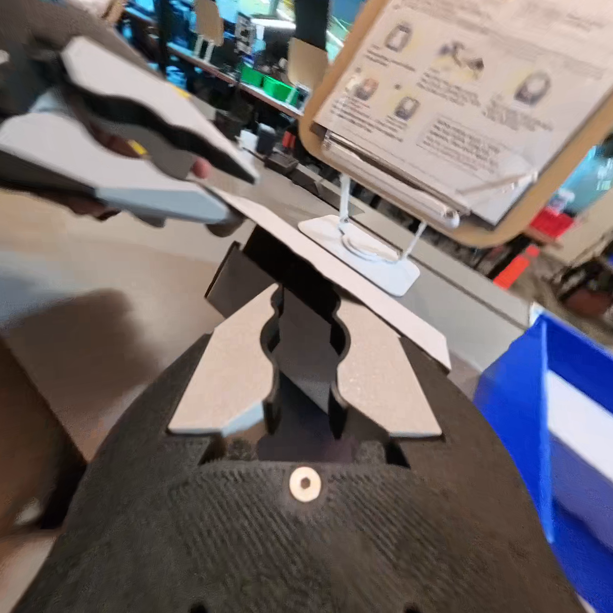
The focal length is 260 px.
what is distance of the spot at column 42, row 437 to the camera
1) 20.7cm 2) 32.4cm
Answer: 1
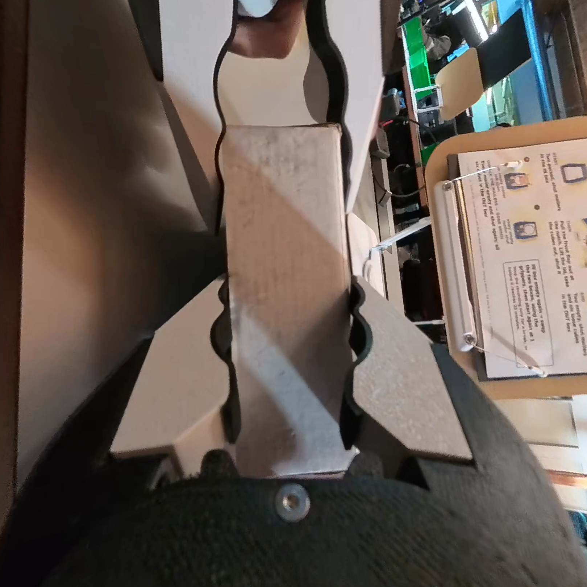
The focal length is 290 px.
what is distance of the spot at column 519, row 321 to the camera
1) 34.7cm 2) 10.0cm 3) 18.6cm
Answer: 1
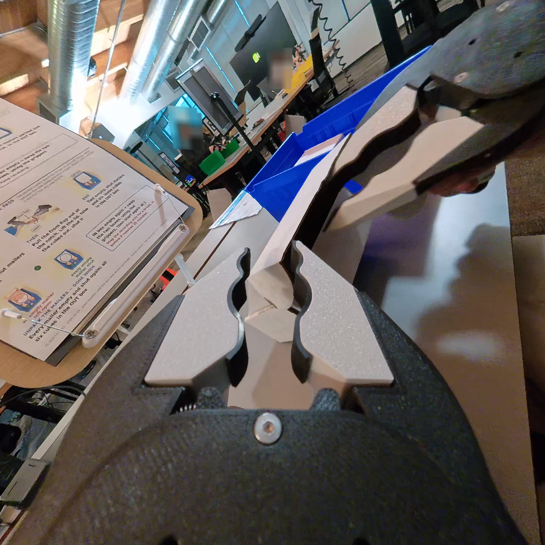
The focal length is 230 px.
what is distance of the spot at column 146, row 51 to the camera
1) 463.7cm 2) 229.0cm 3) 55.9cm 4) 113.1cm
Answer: 1
